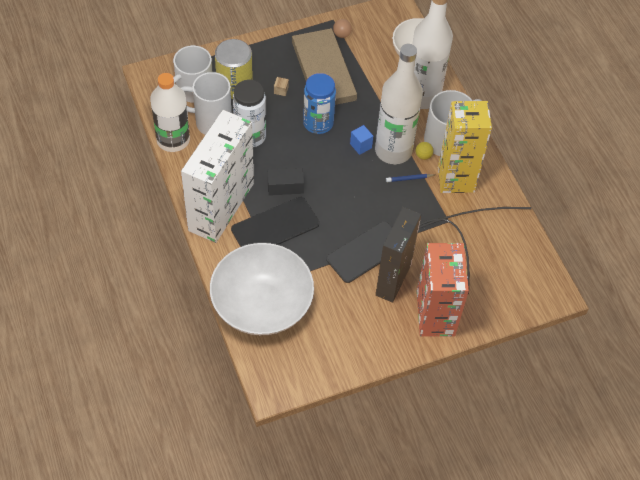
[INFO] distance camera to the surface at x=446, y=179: 2.2 metres
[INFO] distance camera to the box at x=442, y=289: 1.9 metres
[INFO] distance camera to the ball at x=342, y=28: 2.4 metres
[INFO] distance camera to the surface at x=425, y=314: 2.0 metres
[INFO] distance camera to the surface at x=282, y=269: 2.1 metres
